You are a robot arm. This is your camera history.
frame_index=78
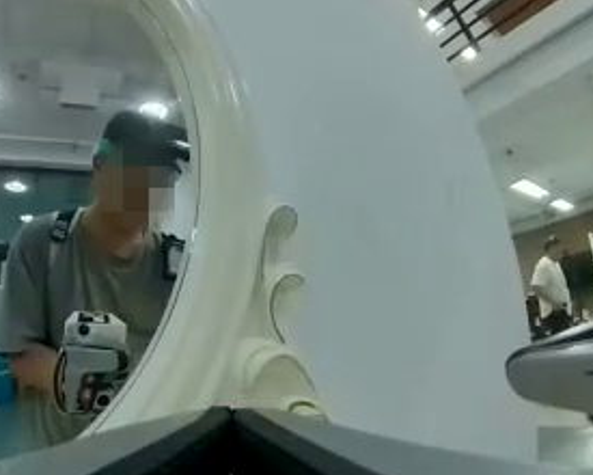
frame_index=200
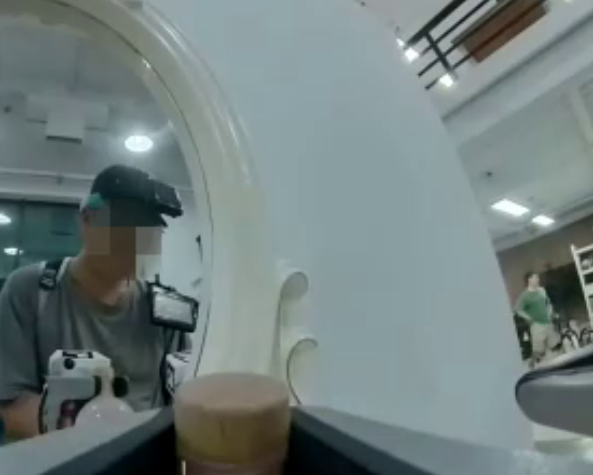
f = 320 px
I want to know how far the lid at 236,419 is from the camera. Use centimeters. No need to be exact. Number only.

8

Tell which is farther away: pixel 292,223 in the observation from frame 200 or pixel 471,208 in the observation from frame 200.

pixel 471,208 in the observation from frame 200

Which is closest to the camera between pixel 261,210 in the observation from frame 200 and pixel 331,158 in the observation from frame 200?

pixel 261,210 in the observation from frame 200

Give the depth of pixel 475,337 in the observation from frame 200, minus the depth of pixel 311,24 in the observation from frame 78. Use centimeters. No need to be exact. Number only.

12

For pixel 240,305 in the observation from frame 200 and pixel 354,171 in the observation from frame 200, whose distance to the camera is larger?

pixel 354,171 in the observation from frame 200

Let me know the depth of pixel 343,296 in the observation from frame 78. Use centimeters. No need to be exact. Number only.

36

